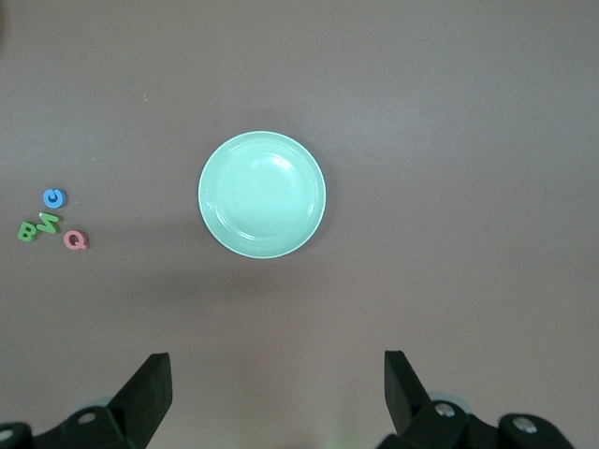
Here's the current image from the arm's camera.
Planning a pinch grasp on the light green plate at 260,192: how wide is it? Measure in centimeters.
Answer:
19.8
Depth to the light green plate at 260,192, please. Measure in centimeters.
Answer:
58.0
